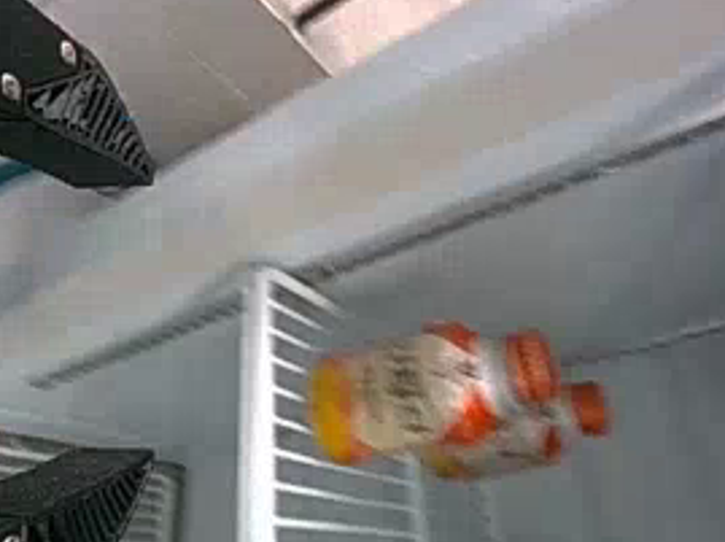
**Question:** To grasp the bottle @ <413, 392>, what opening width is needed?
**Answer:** 56 mm

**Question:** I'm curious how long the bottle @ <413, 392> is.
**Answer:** 129 mm

